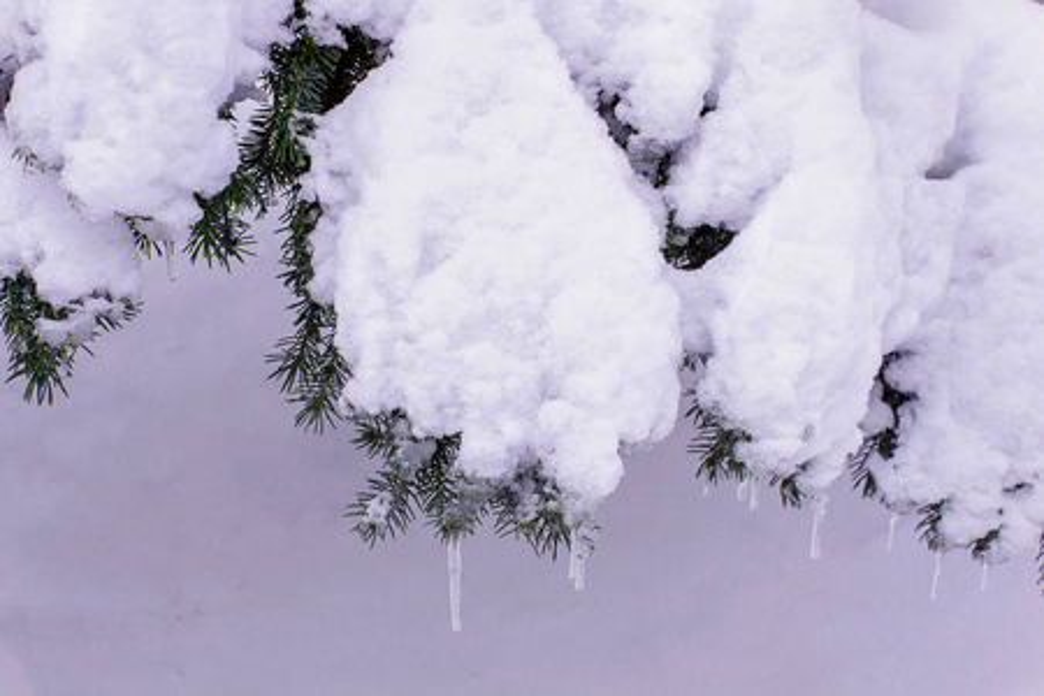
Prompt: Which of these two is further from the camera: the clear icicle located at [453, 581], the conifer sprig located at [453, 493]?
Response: Between the clear icicle located at [453, 581] and the conifer sprig located at [453, 493], the more distant from the lens is the clear icicle.

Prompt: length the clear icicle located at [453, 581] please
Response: The estimate for the length of the clear icicle located at [453, 581] is 0.076 meters.

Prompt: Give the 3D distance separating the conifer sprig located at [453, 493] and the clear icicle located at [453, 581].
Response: Straight-line distance, the conifer sprig located at [453, 493] to the clear icicle located at [453, 581]: 0.200 meters.

